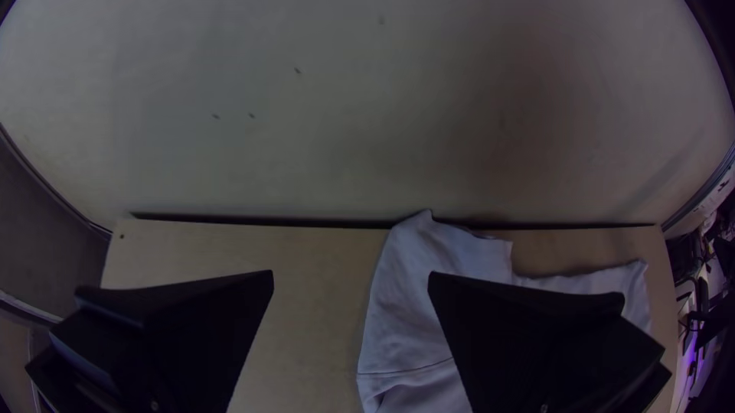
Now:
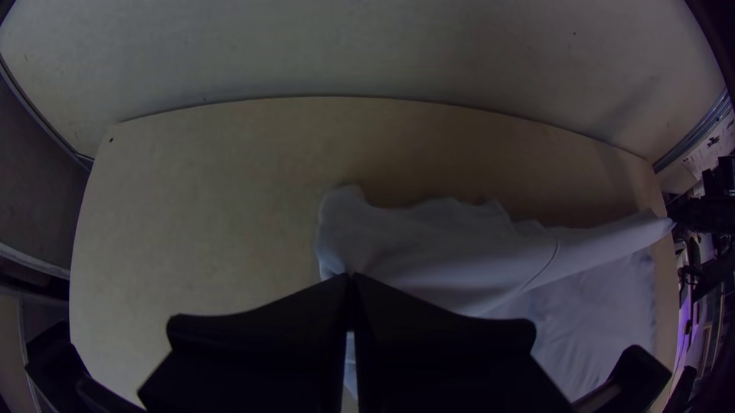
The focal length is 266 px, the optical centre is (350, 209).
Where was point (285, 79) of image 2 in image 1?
[287, 205]
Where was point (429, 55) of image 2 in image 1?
[436, 187]
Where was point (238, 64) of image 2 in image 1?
[239, 190]
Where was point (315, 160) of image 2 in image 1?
[315, 301]
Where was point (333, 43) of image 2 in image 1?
[334, 180]
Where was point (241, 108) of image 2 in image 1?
[245, 232]
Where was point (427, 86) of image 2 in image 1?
[432, 210]
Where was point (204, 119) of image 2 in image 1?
[210, 239]
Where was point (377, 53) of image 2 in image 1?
[381, 188]
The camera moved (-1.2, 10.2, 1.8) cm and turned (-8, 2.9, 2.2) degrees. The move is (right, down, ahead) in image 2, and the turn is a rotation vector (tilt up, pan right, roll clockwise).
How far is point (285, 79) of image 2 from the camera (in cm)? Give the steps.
In image 1: (287, 205)
Lens distortion: too large to triangulate
Estimated depth ≈ 26.0 cm
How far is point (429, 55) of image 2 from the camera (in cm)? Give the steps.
In image 1: (436, 187)
Lens distortion: too large to triangulate
Estimated depth ≈ 23.8 cm
